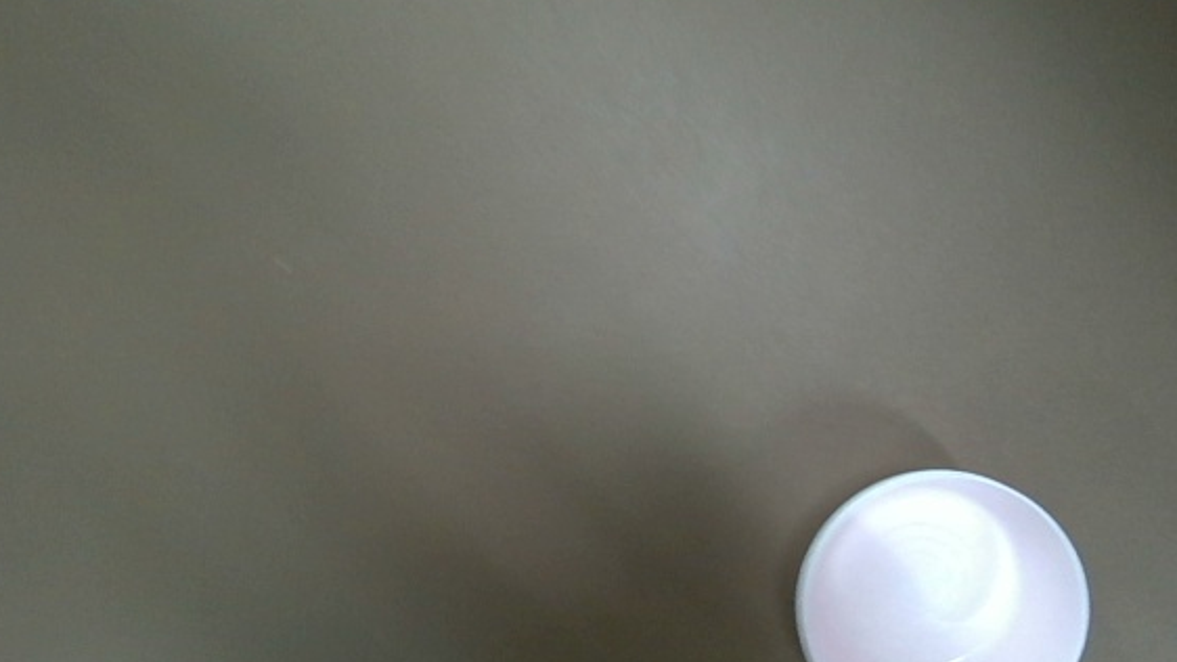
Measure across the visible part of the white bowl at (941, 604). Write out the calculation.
Actual size: about 12.8 cm
Edge pixels: (796, 608), (1087, 608)
Size in the image = 1087 - 796 = 291 px
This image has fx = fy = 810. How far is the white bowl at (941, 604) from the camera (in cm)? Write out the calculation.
Depth = focal length * actual size / size in the image = 810 * 12.8 / 291 = 35.6 cm
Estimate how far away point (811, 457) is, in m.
0.381
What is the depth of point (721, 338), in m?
0.379
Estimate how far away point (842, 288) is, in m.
0.372
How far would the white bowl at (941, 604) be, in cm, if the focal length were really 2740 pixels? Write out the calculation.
Depth = focal length * actual size / size in the image = 2740 * 12.8 / 291 = 120.5 cm
